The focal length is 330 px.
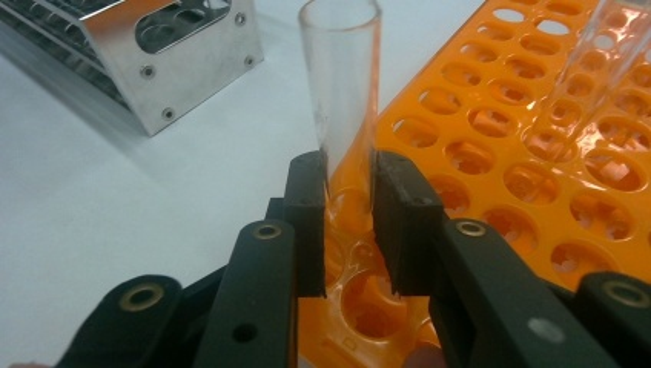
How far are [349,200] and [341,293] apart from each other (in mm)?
28

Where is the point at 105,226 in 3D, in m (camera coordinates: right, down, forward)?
(-0.112, 0.022, 0.168)

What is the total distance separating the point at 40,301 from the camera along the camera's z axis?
14.6 centimetres

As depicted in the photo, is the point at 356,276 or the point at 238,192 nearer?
the point at 356,276

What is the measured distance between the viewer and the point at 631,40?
87mm

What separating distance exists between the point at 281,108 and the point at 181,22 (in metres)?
0.074

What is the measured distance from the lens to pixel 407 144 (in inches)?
5.16

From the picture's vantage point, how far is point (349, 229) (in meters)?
0.095

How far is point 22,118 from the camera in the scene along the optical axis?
21.9cm

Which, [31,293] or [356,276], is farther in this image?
[31,293]

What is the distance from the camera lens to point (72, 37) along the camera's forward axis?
0.618 ft

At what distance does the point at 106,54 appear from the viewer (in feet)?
0.532

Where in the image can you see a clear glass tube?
(343, 85)

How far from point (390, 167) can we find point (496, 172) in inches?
2.13

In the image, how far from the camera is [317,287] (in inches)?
3.41

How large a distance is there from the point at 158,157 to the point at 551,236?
19.4cm

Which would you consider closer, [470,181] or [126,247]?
[470,181]

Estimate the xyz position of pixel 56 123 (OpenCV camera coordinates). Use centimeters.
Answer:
(-17.5, -3.9, 21.6)
